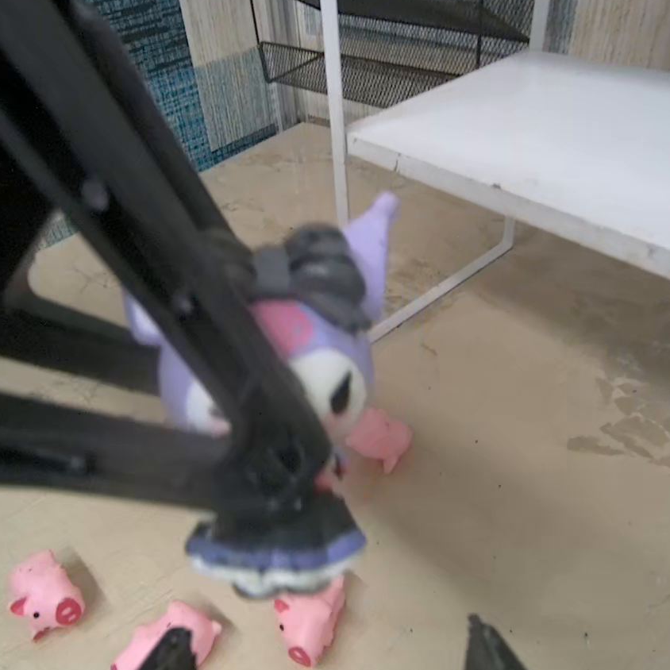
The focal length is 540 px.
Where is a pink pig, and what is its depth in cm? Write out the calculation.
Position in the image: (49, 600)
Edge pixels: (19, 565), (64, 626)
Apparent span = sqrt((64 - 19)^2 + (626 - 565)^2) = 76 px
Physical span ≈ 3.9 cm
Distance from the camera = focal length * physical span / apparent span = 540 * 3.9 / 76 = 27.7 cm
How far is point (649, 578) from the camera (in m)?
0.282
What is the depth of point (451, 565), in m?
0.296
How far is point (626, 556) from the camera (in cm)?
29.1
